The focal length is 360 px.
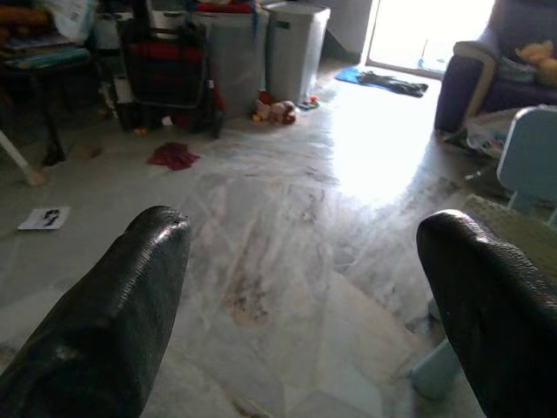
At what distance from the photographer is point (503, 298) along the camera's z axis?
66 millimetres

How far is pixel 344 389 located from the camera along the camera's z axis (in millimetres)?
914

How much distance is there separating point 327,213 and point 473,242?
4.568 ft

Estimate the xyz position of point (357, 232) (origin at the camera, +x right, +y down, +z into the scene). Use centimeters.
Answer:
(28.4, 9.2, 139.0)

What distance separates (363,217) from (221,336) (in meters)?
0.756

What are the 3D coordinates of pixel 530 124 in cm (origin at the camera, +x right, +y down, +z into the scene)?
(53.3, -18.3, 77.2)

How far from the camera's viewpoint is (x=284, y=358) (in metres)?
0.968

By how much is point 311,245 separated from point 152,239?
1251 millimetres

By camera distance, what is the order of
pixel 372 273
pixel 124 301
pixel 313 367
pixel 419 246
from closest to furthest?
pixel 124 301 → pixel 419 246 → pixel 313 367 → pixel 372 273

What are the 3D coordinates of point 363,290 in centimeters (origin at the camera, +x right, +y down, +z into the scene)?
(25.9, 26.9, 117.0)

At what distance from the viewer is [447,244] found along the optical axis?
0.088 m

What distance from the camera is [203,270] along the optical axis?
3.891ft

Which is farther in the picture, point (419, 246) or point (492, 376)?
point (419, 246)

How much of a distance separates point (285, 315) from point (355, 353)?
22.5 centimetres

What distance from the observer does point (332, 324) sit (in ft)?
3.479

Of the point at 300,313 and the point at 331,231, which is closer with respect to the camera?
the point at 300,313

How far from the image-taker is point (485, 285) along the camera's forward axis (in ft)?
0.234

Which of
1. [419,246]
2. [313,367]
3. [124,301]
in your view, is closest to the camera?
[124,301]

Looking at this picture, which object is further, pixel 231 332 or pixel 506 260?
pixel 231 332

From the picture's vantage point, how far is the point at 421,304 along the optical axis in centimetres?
114.1

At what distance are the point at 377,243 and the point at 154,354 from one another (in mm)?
1332

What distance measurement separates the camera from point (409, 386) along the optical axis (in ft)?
3.063

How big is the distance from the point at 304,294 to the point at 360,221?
0.452 meters
